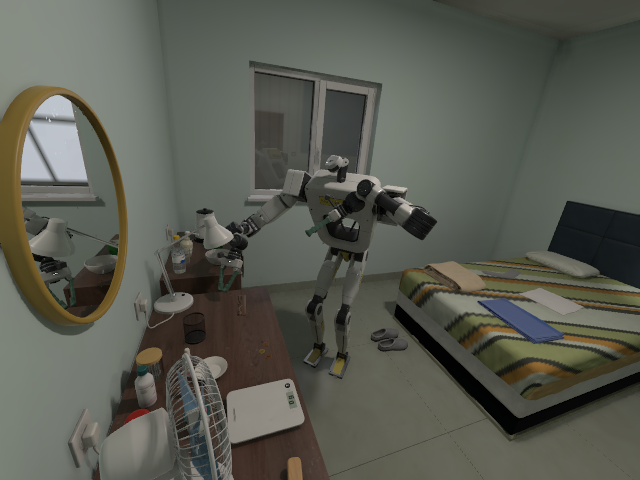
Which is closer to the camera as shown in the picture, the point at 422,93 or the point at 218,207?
the point at 218,207

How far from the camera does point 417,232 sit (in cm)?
104.4

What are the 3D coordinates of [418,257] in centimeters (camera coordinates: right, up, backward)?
(124.6, -22.1, -344.8)

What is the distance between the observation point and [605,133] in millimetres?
2697

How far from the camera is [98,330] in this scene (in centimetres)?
75.0

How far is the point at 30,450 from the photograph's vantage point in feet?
1.55

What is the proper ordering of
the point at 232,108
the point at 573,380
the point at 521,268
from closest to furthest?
1. the point at 573,380
2. the point at 232,108
3. the point at 521,268

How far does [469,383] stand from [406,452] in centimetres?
67.1

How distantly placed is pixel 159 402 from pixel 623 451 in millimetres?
2508

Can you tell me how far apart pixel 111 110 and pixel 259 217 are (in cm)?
87.8

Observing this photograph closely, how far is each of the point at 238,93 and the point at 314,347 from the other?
2.08m

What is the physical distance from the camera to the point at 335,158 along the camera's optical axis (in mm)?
1408

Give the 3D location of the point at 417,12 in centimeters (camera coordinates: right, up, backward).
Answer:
(86.1, 200.8, -240.5)

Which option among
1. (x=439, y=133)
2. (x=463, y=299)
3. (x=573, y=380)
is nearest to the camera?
(x=573, y=380)

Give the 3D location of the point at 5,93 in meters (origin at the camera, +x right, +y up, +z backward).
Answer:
(-0.527, 0.246, -0.457)

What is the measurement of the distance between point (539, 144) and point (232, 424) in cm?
413.6

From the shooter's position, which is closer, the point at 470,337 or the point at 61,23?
the point at 61,23

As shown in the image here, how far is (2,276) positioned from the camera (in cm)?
43.2

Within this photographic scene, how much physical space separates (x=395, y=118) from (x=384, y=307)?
74.81 inches

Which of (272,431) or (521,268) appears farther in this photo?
(521,268)

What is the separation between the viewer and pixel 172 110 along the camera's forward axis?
2059 millimetres

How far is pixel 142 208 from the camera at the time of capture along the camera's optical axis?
124.0 centimetres

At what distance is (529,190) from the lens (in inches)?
133.05
